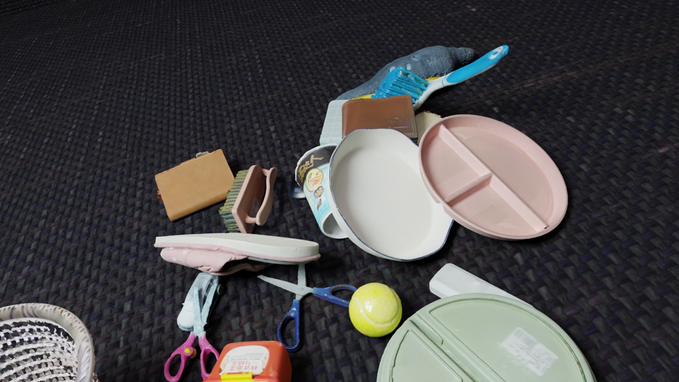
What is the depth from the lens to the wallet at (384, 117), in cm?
80.4
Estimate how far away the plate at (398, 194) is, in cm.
69.5
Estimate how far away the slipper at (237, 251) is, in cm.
69.8
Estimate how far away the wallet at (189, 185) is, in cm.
87.8
